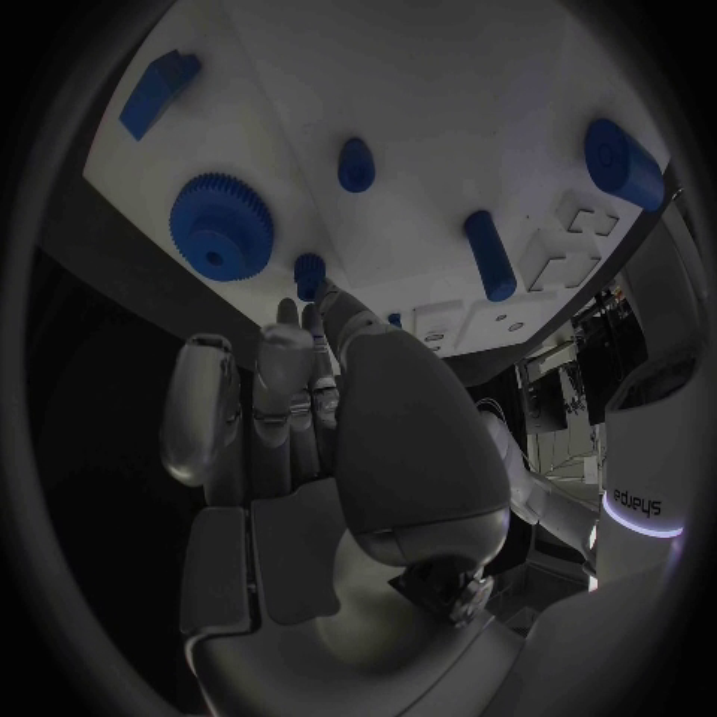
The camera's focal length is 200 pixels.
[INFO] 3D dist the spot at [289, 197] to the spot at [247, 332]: 16.8 cm
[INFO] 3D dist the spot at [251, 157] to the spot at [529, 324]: 33.0 cm
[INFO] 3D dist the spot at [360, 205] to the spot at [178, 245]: 10.2 cm
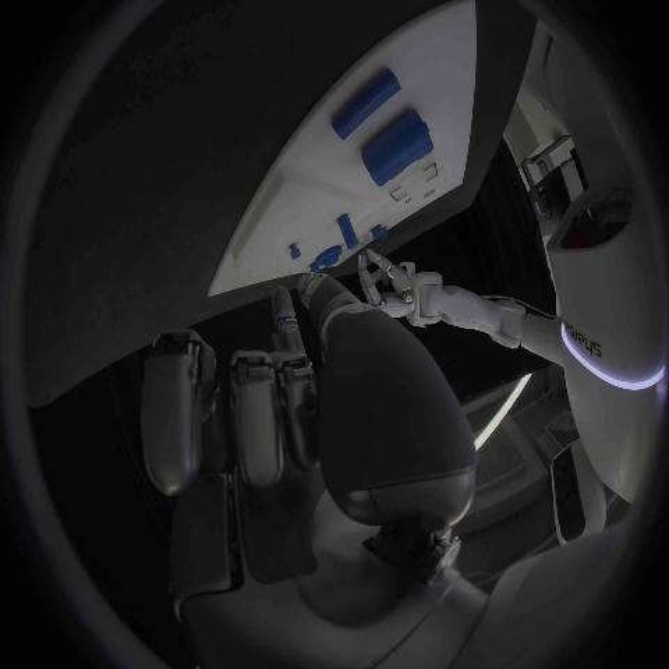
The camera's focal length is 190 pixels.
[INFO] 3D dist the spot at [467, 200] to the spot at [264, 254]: 59.3 cm
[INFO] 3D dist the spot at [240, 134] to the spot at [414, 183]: 18.6 cm
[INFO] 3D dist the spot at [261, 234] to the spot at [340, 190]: 8.8 cm
